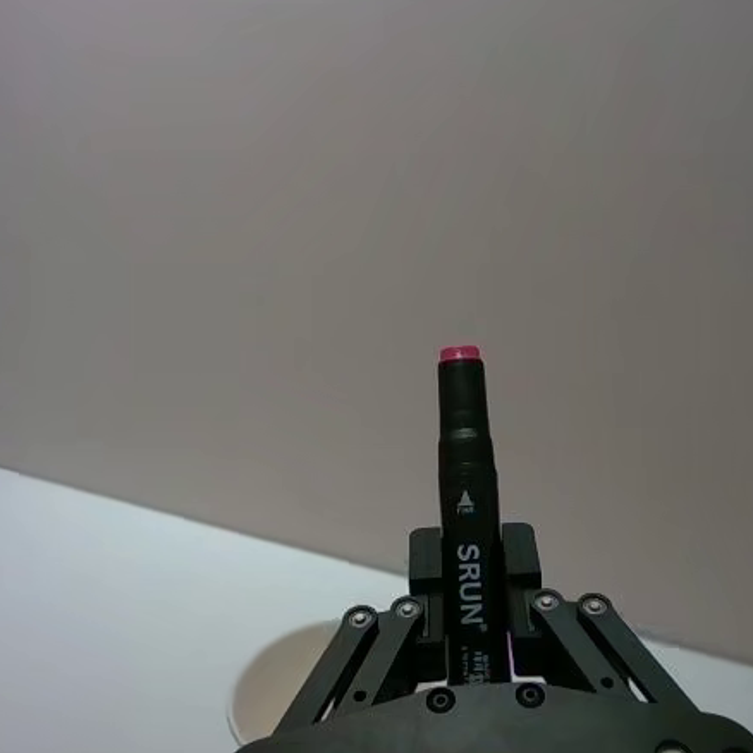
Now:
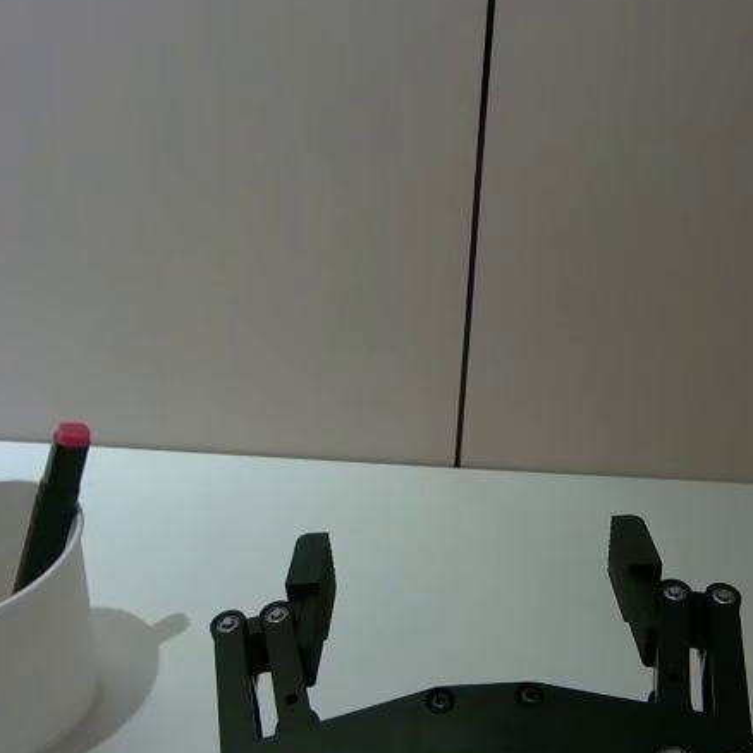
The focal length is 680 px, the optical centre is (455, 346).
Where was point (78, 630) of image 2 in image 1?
out of view
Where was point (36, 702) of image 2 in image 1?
out of view
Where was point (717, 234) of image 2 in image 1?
out of view
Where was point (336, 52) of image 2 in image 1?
[690, 213]
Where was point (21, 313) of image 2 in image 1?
[359, 443]
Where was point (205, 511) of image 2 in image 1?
hidden
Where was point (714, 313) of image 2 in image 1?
out of view
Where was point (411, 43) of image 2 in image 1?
out of view
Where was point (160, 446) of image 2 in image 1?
hidden
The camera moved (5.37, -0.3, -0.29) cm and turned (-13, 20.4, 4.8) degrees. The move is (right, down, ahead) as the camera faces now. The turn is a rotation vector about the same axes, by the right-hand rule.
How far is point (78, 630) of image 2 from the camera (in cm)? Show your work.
Match in image 1: out of view, so can't triangulate
Depth: about 30.4 cm
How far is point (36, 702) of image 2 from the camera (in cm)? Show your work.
Match in image 1: out of view, so can't triangulate
Depth: about 29.2 cm
